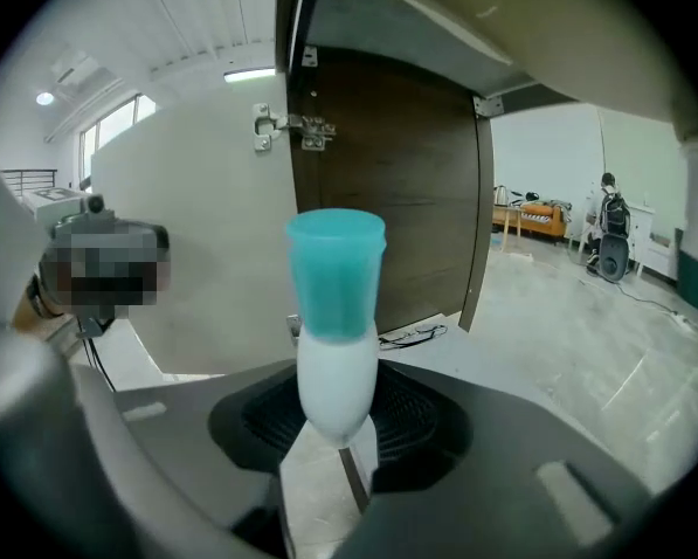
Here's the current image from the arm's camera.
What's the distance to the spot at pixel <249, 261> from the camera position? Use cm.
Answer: 25.4 cm
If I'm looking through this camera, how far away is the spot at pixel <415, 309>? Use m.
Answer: 0.404 m
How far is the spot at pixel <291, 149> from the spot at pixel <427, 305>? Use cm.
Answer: 42.4 cm
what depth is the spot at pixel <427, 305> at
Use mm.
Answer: 415 mm
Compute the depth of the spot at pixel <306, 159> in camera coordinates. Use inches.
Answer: 8.5 in
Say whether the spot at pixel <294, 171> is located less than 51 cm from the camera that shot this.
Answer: Yep
